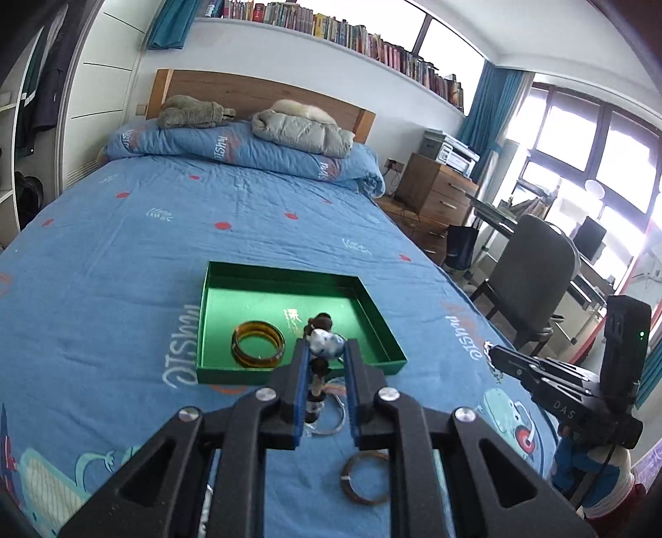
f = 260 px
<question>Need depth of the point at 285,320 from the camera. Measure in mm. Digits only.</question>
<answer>404</answer>
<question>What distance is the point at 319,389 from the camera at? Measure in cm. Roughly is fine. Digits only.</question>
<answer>11</answer>
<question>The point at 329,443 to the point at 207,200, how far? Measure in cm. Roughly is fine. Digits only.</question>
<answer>72</answer>
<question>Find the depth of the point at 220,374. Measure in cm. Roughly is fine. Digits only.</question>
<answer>26</answer>
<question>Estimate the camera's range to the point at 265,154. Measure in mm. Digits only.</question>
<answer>1118</answer>
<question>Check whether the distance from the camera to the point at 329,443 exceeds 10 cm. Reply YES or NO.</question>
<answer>YES.</answer>
